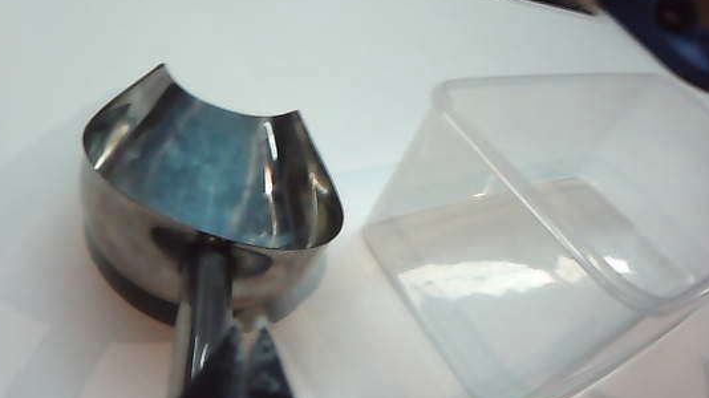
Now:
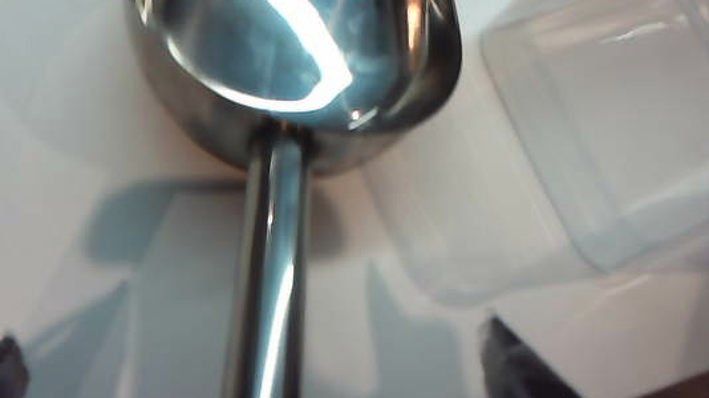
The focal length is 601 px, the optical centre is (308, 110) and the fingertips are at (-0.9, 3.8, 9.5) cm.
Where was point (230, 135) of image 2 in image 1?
[164, 265]
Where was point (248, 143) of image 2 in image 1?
[179, 265]
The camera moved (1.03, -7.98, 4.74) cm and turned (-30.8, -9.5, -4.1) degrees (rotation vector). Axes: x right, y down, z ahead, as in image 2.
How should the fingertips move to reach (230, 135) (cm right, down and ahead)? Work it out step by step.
In image 1: (164, 265)
Lens distortion: small
Corrected for the turn = (164, 265) rotated by (30.8, 9.5, 4.1) degrees = (269, -74)
Parallax in y = -74 - 135 = -209 px
Pixels from centre = -74 - 110 = -184 px
Depth = (focal length * move down - pixels from centre * move ahead) / parallax = (601 * (-7.98) - (-184) * 4.74) / (-209) = (-4795.98 - (-872.16)) / (-209) = -3923.82 / (-209) = 18.8 cm
Right of the camera = (x - centre x) * depth / focal length = (230 - 308) * 18.8 / 601 = -2.4 cm
Down from the camera = (y - centre y) * depth / focal length = (135 - 110) * 18.8 / 601 = 0.8 cm
From the fingertips = (right, down, depth) - fingertips = (-2.4, 0.8, 18.8) - (-0.9, 3.8, 9.5) = (-1.5, -3.0, 9.3) cm
Between the fingers? no
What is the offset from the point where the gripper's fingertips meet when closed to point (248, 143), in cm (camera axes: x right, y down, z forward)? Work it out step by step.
In image 1: (179, 265)
Lens distortion: small
Corrected for the turn = (179, 265) rotated by (30.8, 9.5, 4.1) degrees = (283, -73)
Parallax in y = -73 - 143 = -216 px
Pixels from centre = -73 - 110 = -183 px
Depth = (focal length * move down - pixels from centre * move ahead) / parallax = (601 * (-7.98) - (-183) * 4.74) / (-216) = (-4795.98 - (-867.42)) / (-216) = -3928.56 / (-216) = 18.2 cm
Right of the camera = (x - centre x) * depth / focal length = (248 - 308) * 18.2 / 601 = -1.8 cm
Down from the camera = (y - centre y) * depth / focal length = (143 - 110) * 18.2 / 601 = 1.0 cm
From the fingertips = (right, down, depth) - fingertips = (-1.8, 1.0, 18.2) - (-0.9, 3.8, 9.5) = (-0.9, -2.8, 8.7) cm
Between the fingers? no
